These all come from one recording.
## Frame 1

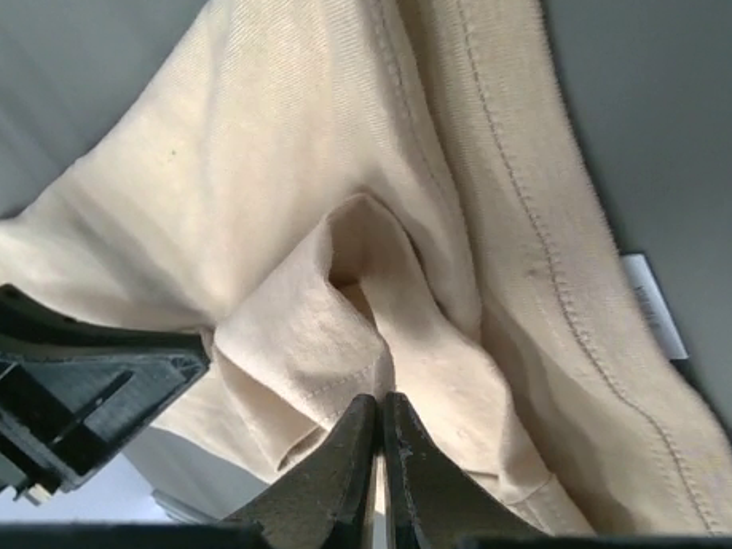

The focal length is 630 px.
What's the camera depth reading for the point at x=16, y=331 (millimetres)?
roughly 299mm
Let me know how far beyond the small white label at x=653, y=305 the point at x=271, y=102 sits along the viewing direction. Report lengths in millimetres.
roughly 34mm
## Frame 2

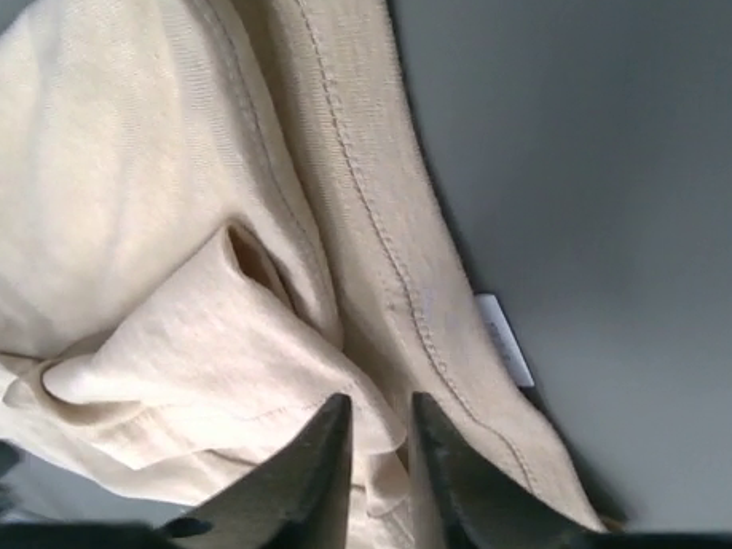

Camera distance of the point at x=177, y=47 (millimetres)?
roughly 120mm
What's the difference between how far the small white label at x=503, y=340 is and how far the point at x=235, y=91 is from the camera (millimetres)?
roughly 33mm
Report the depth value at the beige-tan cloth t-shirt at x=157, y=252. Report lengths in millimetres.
roughly 196mm
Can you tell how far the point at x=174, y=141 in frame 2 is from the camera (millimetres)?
roughly 156mm
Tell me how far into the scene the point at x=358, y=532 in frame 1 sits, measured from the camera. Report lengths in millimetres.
roughly 74mm
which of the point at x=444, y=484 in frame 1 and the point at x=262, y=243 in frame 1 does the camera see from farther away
the point at x=262, y=243 in frame 1
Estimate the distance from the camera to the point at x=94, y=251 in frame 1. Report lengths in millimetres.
roughly 367mm
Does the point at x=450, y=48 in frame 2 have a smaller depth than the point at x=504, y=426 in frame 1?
yep
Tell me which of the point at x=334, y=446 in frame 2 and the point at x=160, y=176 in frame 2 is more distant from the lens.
the point at x=160, y=176 in frame 2
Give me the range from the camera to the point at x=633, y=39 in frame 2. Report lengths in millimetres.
roughly 98mm
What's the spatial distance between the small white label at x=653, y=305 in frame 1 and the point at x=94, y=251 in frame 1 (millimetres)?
roughly 317mm
